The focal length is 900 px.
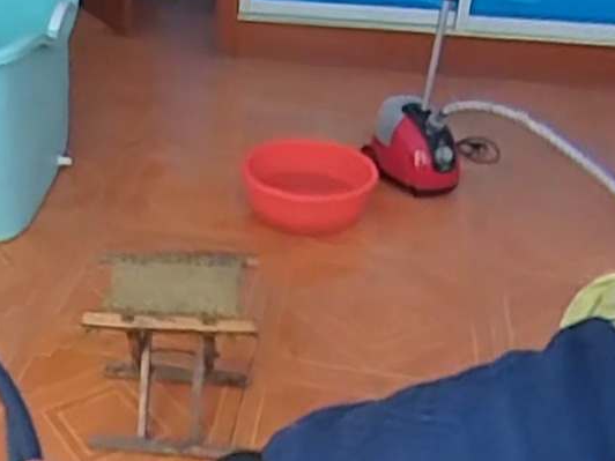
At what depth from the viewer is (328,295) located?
2161 mm

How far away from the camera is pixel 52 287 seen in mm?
2049

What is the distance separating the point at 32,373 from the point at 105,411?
204mm

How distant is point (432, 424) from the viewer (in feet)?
1.308

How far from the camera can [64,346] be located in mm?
1944

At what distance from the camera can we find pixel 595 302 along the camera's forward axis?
1158 millimetres

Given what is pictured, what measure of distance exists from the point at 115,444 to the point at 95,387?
15.7 cm

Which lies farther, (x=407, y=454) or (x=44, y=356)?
(x=44, y=356)

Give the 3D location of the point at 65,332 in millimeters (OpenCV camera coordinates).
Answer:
(-544, 231, 1982)

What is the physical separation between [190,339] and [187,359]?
14.4 cm

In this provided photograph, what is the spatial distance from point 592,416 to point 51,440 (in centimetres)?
136.8

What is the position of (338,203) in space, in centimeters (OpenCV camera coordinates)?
(6.9, -6.5, 231.8)

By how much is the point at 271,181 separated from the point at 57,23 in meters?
0.663

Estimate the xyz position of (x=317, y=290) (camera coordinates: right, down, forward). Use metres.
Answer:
(0.017, 0.142, 2.158)

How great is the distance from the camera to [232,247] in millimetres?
2243

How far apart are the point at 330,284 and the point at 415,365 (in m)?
0.263

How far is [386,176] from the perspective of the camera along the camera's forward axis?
2598mm

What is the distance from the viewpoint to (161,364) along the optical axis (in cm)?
175.8

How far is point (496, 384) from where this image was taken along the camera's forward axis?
0.395 metres
